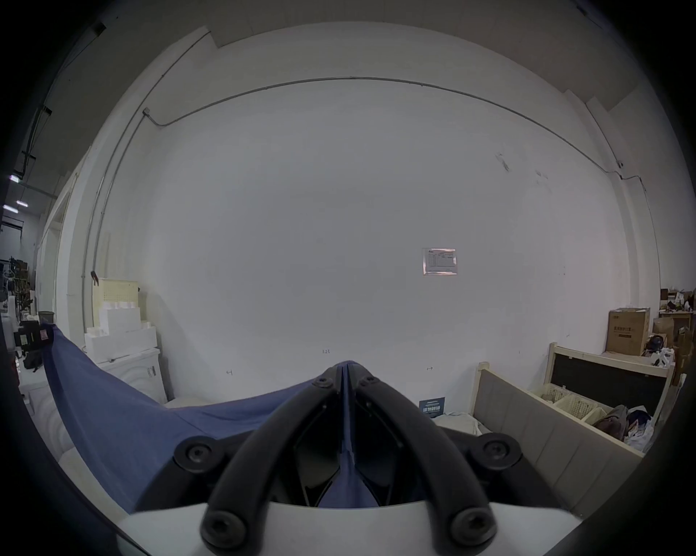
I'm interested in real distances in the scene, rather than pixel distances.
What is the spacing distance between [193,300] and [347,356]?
1.089 meters

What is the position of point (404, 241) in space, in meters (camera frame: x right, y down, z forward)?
(0.331, -0.216, 1.167)

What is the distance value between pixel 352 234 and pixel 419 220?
16.56 inches

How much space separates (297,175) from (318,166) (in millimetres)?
148

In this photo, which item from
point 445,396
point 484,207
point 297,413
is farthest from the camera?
point 484,207

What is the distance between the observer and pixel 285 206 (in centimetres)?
118.2

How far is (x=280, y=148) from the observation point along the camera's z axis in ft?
3.988

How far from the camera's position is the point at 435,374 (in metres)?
1.097

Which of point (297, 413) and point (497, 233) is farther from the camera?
point (497, 233)

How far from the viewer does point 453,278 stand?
3.759 feet

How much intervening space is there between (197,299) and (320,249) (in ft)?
2.988

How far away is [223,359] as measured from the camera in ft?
3.652

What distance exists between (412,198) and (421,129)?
0.659m

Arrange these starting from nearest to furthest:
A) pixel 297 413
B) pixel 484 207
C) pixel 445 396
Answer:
pixel 297 413, pixel 445 396, pixel 484 207

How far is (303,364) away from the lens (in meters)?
1.111

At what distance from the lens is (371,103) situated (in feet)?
4.161

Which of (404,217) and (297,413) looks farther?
(404,217)

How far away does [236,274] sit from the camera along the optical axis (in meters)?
1.152

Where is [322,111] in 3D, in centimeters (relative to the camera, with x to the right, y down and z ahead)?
(-19.6, -129.3, 125.0)

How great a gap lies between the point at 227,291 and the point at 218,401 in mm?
791

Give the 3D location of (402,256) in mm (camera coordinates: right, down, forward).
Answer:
(316, -130, 1160)

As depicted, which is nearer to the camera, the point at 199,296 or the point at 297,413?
the point at 297,413

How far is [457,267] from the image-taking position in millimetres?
1151
